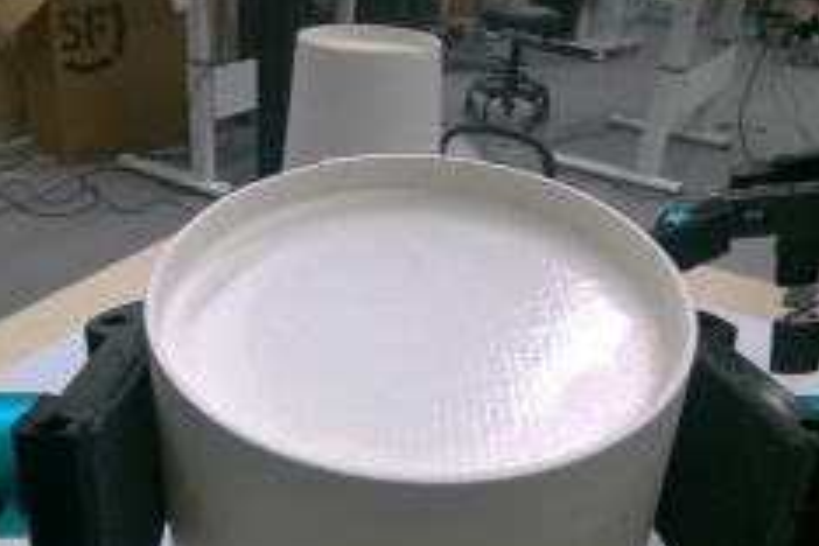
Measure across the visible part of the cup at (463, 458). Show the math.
True size ≈ 5.3 cm
Opposite edges: (166, 458), (666, 458)
Apparent size = 666 − 166 = 500 px
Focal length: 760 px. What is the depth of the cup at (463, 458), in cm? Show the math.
Depth = focal length × true size / apparent size = 760 × 5.3 / 500 = 8.1 cm
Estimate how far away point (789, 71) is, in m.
4.273
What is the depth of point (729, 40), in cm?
283.9
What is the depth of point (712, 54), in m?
2.718
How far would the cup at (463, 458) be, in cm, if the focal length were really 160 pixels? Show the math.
Depth = focal length × true size / apparent size = 160 × 5.3 / 500 = 1.7 cm
